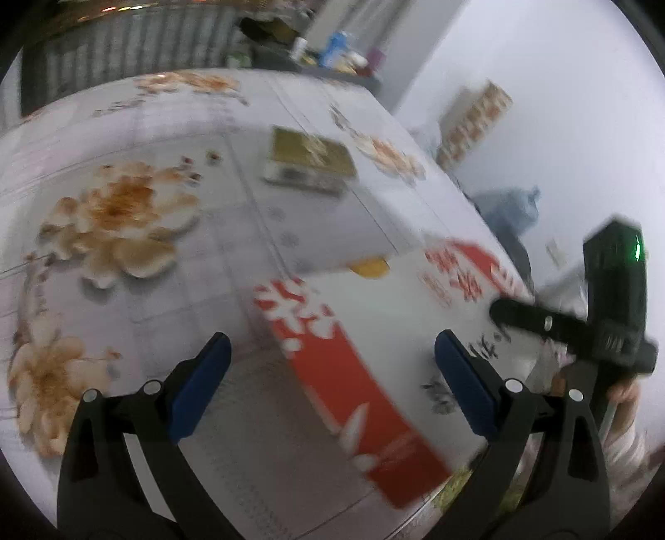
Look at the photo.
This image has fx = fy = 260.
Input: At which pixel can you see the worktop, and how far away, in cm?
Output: (124,299), 10.5 centimeters
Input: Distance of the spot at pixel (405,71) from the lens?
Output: 106.0 centimeters
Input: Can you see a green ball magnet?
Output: no
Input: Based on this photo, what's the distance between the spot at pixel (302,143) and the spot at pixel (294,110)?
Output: 15.0 centimeters
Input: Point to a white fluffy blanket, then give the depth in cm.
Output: The camera can't see the white fluffy blanket from here.
